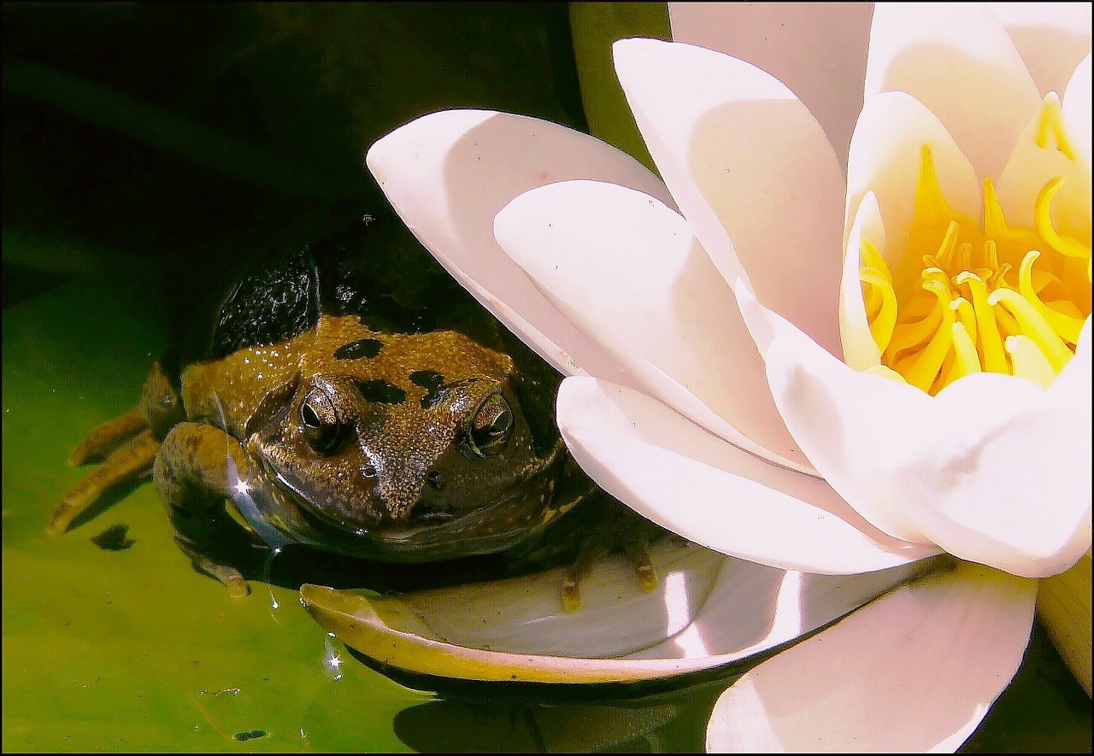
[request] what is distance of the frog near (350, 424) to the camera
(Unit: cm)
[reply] about 9.1cm
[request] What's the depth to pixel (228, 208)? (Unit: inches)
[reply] about 4.2in
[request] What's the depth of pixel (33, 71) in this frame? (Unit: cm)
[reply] about 10.6cm
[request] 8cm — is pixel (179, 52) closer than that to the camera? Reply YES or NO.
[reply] NO
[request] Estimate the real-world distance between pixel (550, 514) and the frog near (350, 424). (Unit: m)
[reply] about 0.019m
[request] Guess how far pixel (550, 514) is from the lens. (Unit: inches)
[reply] about 3.7in
